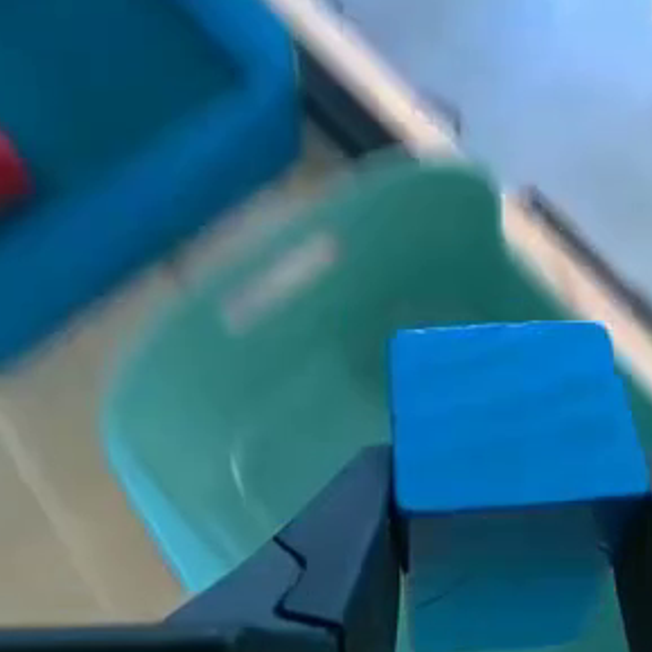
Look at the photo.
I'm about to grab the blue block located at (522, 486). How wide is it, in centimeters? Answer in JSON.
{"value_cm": 2.9}

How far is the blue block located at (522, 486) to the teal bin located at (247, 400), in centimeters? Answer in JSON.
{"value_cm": 20.7}

